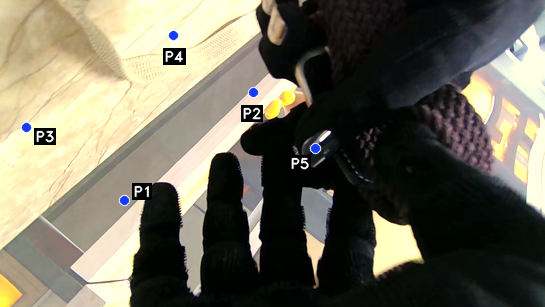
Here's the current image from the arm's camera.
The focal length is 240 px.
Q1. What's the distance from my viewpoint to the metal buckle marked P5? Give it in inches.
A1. I'd estimate 3.6 in.

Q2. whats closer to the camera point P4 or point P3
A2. Point P3 is nearer the lens.

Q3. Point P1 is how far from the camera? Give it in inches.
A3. Roughly 14.8 in from the viewpoint.

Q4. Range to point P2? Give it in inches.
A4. About 20.3 in from the camera.

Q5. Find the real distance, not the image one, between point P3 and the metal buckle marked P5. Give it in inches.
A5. Roughly 10.2 in.

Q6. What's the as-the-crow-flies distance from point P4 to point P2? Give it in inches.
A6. Around 9.3 in.

